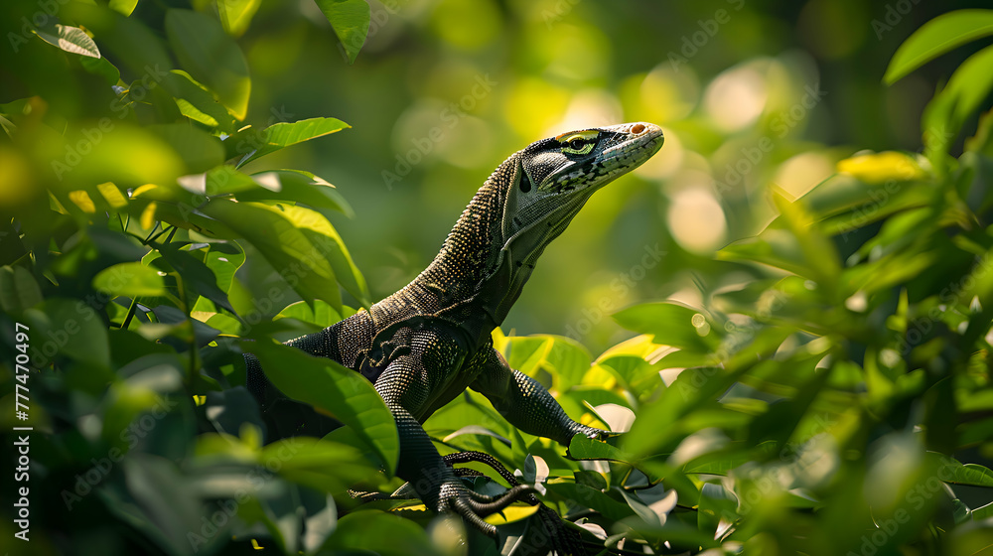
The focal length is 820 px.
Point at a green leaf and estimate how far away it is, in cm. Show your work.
Location: (331, 393)
Endpoints: (243, 342), (398, 441)
Apparent span = √((398 − 243)² + (441 − 342)²) = 184 px
True span ≈ 9.0 cm
Depth = focal length × true span / apparent span = 820 × 9.0 / 184 = 40.1 cm
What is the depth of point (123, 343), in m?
0.41
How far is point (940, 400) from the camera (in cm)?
35.1
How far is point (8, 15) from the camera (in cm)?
37.7
